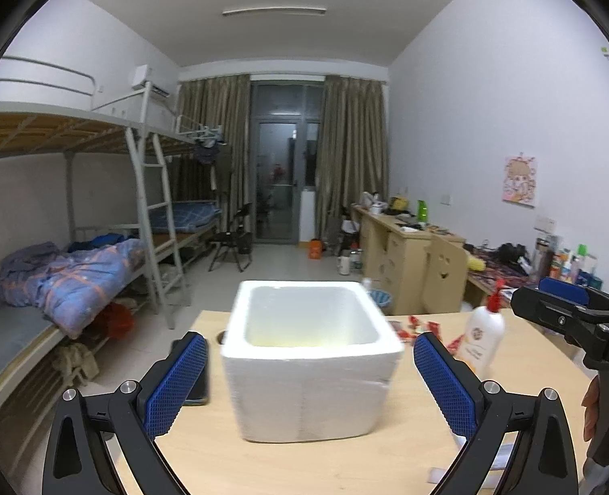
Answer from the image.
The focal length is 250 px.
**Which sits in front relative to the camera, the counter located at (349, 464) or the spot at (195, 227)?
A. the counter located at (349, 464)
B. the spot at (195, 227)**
A. the counter located at (349, 464)

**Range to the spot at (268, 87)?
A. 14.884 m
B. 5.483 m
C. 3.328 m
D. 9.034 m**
C. 3.328 m

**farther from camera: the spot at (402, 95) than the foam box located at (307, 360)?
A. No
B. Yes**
B. Yes

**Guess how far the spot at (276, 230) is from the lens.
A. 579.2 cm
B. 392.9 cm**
B. 392.9 cm

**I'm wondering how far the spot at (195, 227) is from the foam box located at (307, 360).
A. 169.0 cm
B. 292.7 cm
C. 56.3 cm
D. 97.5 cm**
B. 292.7 cm

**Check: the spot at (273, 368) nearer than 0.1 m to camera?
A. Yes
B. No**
B. No

